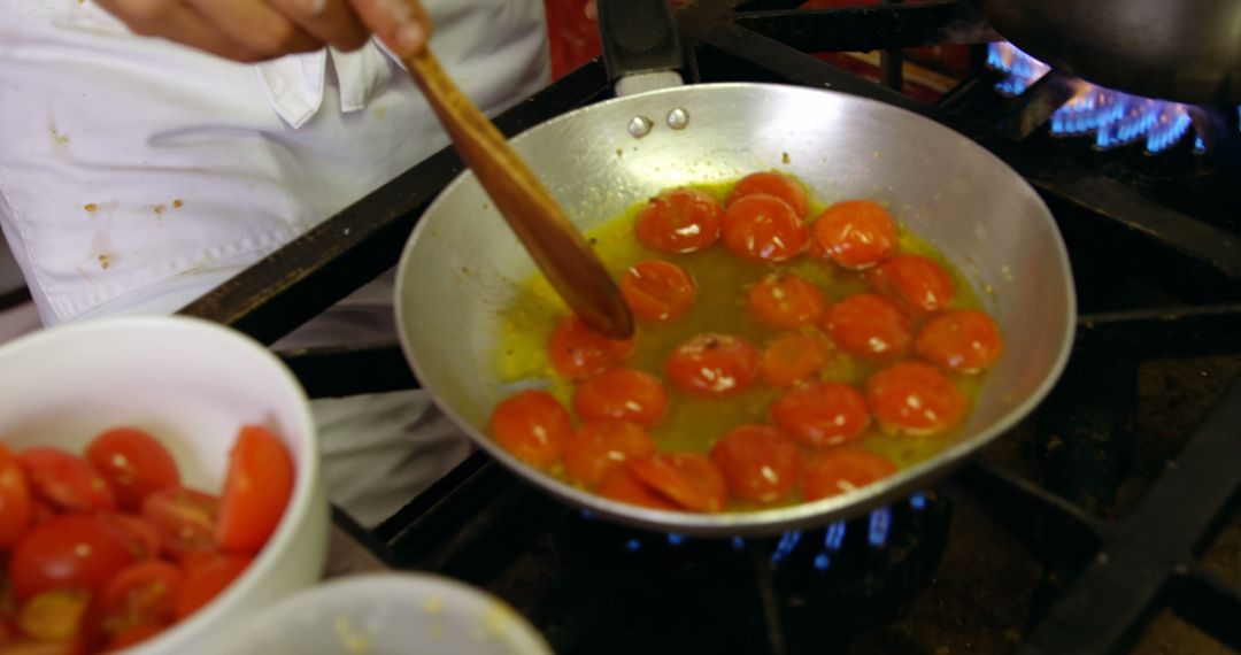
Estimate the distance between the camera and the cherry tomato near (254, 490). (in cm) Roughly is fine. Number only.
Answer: 52
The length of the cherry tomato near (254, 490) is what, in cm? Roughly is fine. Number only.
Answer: 4
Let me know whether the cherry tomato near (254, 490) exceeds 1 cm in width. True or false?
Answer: true
